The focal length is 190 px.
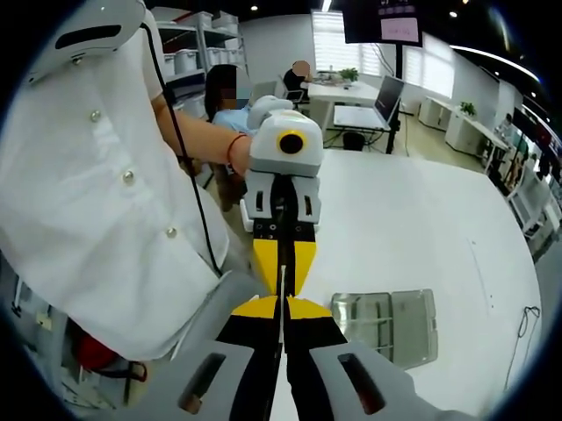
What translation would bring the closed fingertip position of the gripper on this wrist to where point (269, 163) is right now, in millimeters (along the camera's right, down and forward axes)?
(-17, -115, 60)

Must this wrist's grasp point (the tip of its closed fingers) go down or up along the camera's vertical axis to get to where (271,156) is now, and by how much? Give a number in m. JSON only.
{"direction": "up", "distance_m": 0.120}

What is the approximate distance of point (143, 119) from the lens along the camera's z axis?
0.537ft

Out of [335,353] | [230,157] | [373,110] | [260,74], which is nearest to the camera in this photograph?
[335,353]

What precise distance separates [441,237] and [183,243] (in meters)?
0.614

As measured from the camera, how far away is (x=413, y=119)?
10.834 ft

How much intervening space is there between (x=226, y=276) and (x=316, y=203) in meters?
0.161

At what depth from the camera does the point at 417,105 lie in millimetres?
3149

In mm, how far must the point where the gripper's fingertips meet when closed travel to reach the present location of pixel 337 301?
256

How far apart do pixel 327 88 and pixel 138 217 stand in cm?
275.2

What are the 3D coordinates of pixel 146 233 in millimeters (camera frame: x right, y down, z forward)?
(-147, 20, 163)

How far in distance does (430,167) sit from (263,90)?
235.6cm

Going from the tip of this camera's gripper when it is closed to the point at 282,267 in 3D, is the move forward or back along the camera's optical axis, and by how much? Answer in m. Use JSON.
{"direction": "forward", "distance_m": 0.022}

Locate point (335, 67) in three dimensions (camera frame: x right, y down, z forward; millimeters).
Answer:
(1308, -3565, 3284)

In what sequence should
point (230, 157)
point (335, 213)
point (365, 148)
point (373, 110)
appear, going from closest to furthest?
point (230, 157), point (335, 213), point (373, 110), point (365, 148)

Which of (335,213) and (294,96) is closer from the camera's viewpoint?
(335,213)

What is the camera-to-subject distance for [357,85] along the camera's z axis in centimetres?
239.4

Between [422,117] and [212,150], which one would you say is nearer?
[212,150]

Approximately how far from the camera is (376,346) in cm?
25.1

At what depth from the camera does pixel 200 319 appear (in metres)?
0.201

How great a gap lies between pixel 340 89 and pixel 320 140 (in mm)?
2608

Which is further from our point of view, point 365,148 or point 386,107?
point 365,148

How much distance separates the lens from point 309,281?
37.1 centimetres

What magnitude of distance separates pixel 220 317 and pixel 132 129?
0.271m

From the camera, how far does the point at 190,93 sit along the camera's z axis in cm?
169.9

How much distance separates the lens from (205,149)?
0.276 m

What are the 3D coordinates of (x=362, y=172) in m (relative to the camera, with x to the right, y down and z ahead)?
(0.292, -0.155, 0.618)
